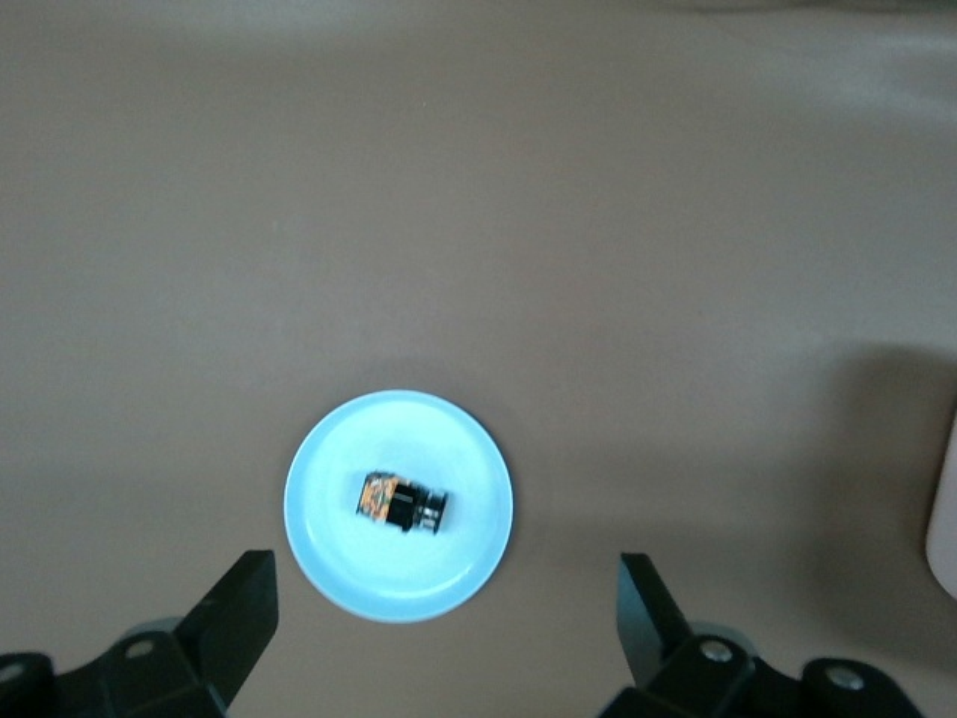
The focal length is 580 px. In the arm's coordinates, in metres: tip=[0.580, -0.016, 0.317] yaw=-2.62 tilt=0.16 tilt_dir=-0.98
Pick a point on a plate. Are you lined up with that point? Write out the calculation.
Plate: at (380, 572)
Spot straight below the gripper: (477, 468)
Offset right in the image ≈ -0.083 m
Offset up in the image ≈ -0.086 m
Image right, in the arm's axes = (cos(yaw), sin(yaw)) = (cos(-2.62), sin(-2.62)) = (-0.867, -0.498)
Image up, in the arm's axes = (-sin(yaw), cos(yaw)) = (0.498, -0.867)
Move = offset right · image right + offset up · image up = -0.083 · (-0.867, -0.498) + (-0.086) · (0.498, -0.867) = (0.029, 0.116) m
New position = tip + move = (0.580, -0.016) + (0.029, 0.116) = (0.609, 0.100) m
Distance to move = √(0.029² + 0.116²) = 0.120 m
Lined up (within 0.02 m)? 0.120 ≥ 0.02, so no
